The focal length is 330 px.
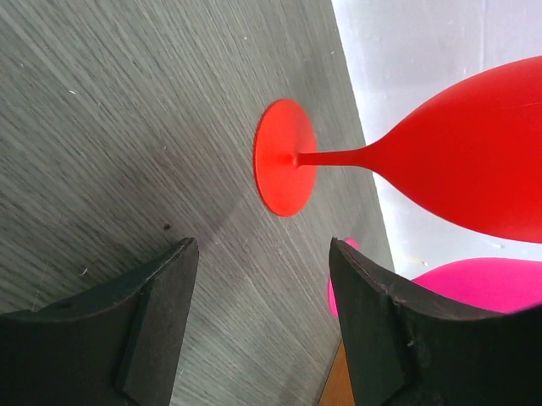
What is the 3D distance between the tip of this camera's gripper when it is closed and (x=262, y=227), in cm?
5.1

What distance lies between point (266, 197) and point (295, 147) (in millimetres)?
44

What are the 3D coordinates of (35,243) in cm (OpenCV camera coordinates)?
(-7.1, 1.1, 10.1)

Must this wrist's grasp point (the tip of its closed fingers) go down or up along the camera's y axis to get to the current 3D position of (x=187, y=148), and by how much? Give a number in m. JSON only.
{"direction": "up", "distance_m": 0.044}

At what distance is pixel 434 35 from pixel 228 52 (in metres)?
0.192

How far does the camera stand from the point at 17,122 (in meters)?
0.094

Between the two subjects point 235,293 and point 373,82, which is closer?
point 235,293

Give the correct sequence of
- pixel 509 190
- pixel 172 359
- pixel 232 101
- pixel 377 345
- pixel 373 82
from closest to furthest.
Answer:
1. pixel 377 345
2. pixel 172 359
3. pixel 509 190
4. pixel 232 101
5. pixel 373 82

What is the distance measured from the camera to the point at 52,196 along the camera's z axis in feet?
0.340

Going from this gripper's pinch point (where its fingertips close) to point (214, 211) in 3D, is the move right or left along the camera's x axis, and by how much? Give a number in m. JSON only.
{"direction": "left", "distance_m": 0.023}

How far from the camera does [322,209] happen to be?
0.264 meters

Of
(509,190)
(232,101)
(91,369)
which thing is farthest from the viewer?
(232,101)

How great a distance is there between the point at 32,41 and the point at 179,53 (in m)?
0.056

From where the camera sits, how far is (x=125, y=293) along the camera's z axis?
8.4 cm

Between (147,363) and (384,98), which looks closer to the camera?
(147,363)

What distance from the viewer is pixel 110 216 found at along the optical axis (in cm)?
12.0

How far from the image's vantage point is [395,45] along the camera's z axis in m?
0.280

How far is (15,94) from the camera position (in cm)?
9.3

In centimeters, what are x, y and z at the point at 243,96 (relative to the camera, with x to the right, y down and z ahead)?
(-1.2, -5.8, 17.5)

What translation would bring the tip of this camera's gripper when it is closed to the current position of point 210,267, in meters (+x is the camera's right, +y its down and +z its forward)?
(-0.026, 0.012, 0.016)

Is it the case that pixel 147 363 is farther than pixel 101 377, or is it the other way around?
pixel 147 363

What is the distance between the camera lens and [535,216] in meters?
0.135

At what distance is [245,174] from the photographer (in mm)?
182

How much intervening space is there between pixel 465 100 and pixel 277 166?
0.103 metres

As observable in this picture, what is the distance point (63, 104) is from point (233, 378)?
0.162 m

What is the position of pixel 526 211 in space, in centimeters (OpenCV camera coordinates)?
(10.8, 0.2, 13.7)

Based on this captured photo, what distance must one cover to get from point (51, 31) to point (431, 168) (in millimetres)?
157
